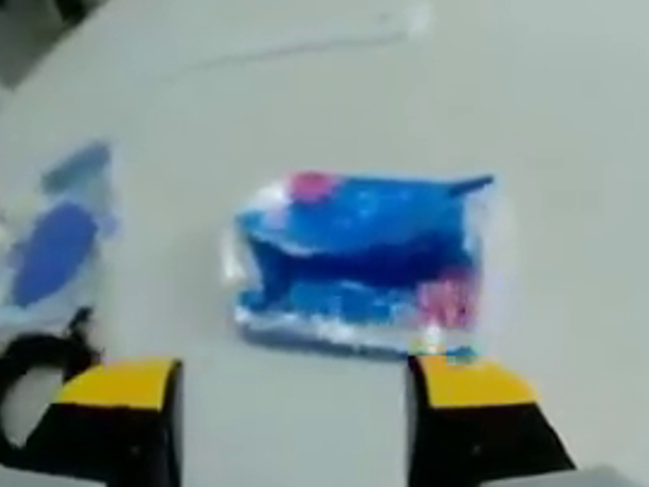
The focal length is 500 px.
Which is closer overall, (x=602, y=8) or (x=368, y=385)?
(x=368, y=385)

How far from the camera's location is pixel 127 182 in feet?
1.351

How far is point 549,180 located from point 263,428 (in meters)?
0.195

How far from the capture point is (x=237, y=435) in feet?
0.763

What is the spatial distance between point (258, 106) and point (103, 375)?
0.349 metres

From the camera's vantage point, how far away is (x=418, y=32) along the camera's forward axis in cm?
39.7

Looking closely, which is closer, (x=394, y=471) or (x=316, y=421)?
(x=394, y=471)

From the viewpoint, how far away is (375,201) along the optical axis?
0.287 meters

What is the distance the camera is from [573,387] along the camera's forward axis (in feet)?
0.623

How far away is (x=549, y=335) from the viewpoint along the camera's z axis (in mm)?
209

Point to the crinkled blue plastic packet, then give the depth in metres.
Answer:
(366, 259), 0.249 metres

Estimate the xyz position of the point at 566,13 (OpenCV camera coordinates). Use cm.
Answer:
(19.8, -17.1, 34.0)

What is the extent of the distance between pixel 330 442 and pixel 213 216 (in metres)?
0.184

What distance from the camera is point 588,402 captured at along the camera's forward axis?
0.603ft

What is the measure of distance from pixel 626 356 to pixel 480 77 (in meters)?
0.223

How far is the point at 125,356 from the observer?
287mm

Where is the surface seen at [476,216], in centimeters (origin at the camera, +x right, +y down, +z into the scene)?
(6.7, -1.0, 21.7)

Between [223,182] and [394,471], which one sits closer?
[394,471]
